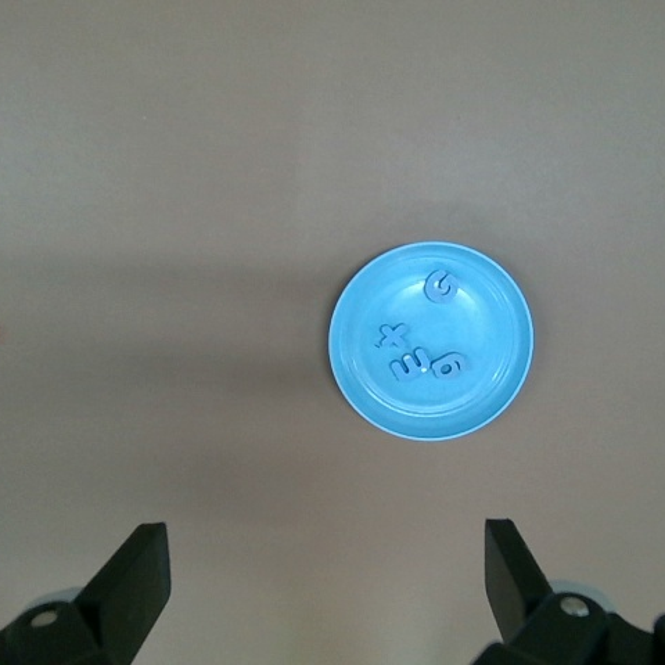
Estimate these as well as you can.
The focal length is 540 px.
Before I pick it up, is the blue plate wider than 0.11m?
A. No
B. Yes
=> B.
Guess how far the blue plate is from the lens.
A. 1.60m
B. 0.93m
C. 0.54m
=> C.
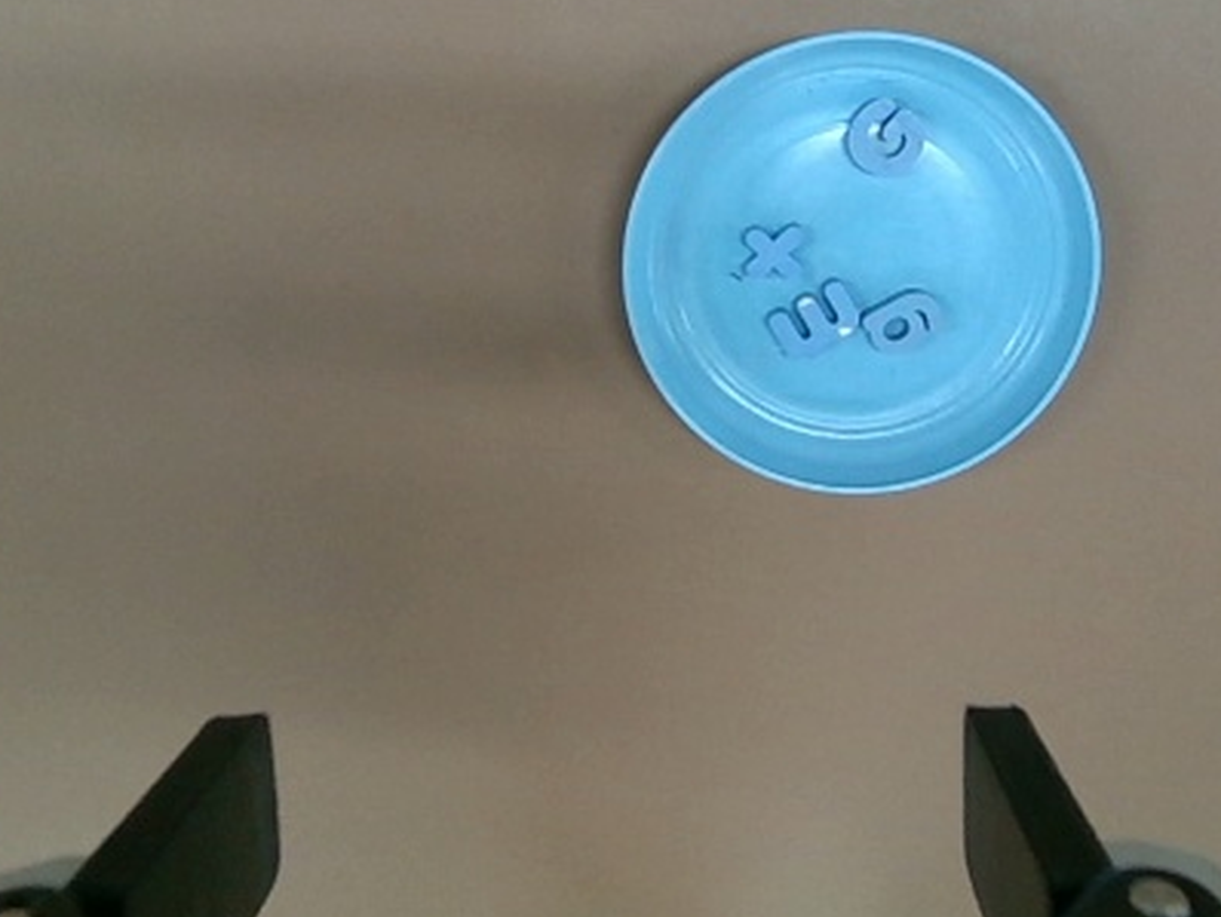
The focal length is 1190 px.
Guess how far the blue plate is from the lens.
A. 0.90m
B. 0.29m
C. 1.58m
D. 0.51m
=> D.
